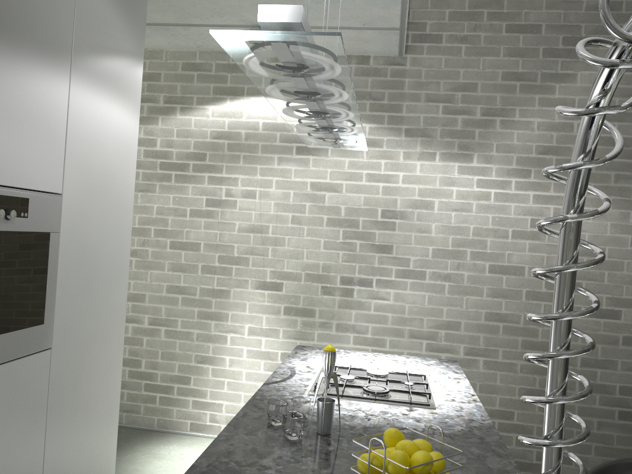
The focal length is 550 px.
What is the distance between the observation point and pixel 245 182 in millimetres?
4222

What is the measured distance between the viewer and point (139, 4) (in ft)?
10.1

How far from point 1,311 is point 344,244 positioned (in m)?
2.46

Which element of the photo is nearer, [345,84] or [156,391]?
[345,84]

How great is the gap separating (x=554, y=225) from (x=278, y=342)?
2.20m

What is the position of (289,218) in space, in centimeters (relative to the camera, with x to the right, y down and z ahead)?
(-20, -14, 418)

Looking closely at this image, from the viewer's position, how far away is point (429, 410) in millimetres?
2080

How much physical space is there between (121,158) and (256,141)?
1.39 meters

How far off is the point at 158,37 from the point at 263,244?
1719 mm

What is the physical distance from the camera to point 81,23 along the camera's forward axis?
8.34ft

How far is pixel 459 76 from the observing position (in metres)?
4.02

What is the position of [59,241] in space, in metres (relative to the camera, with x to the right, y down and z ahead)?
(-1.17, 0.02, 2.49)

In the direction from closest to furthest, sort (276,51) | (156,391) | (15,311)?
(276,51), (15,311), (156,391)

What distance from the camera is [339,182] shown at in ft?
13.5

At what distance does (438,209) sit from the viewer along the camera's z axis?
4.03 m

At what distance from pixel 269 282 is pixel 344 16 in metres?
1.96

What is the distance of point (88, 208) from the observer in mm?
2708

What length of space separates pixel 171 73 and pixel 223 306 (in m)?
1.87

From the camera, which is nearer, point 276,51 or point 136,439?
point 276,51

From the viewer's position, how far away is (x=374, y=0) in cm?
318

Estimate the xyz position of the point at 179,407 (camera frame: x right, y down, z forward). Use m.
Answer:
(-1.06, 1.33, 4.28)

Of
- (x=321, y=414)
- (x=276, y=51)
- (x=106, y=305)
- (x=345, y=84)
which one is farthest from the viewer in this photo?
(x=106, y=305)

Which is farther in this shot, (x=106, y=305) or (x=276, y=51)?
(x=106, y=305)
